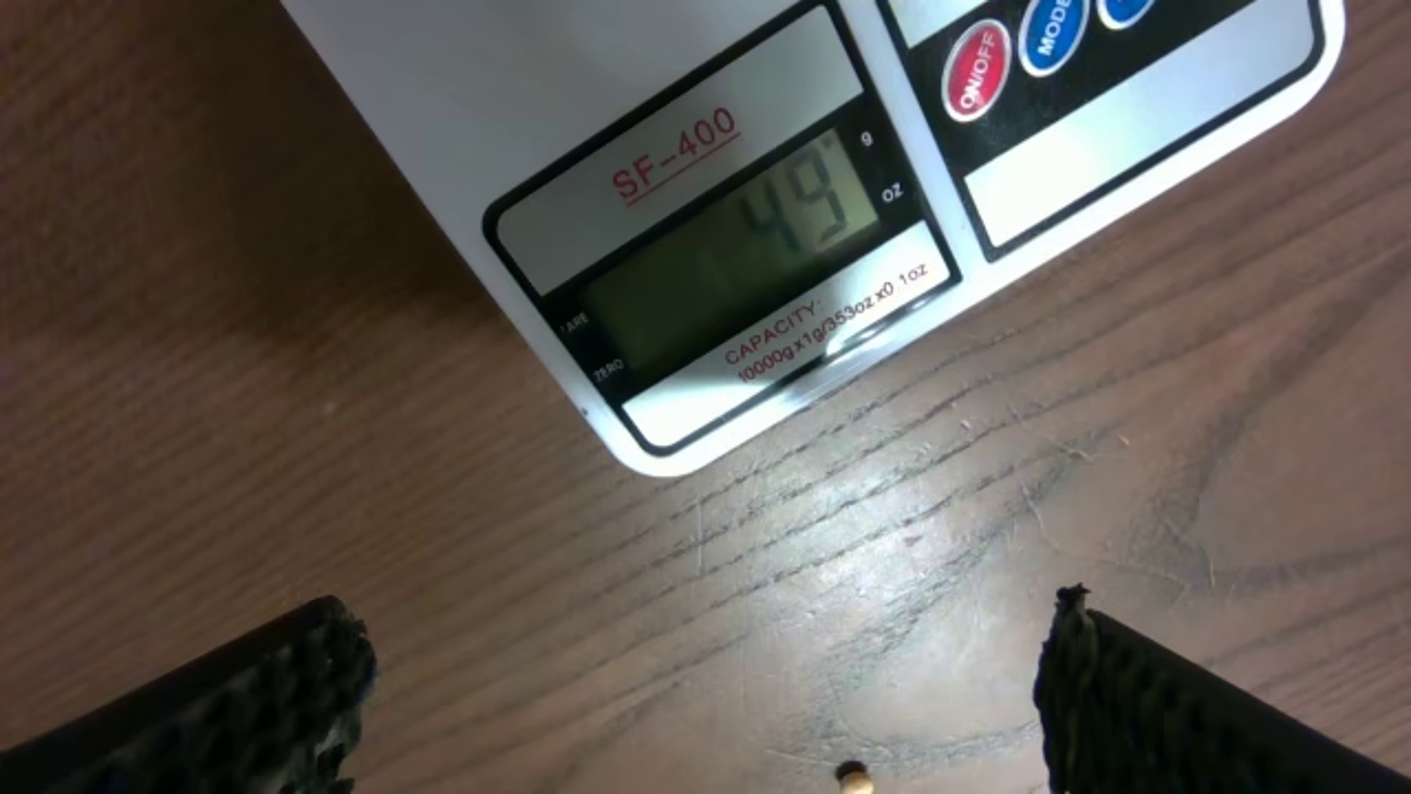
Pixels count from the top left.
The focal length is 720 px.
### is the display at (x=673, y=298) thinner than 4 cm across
Yes.

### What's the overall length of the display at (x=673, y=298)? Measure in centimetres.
Around 5.2 cm.

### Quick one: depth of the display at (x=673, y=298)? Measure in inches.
Around 5.1 in.

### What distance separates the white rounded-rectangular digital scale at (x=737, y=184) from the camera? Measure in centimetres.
Around 12.2 cm.

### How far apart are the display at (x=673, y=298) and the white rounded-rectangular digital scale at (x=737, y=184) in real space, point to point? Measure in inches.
Around 0.9 in.

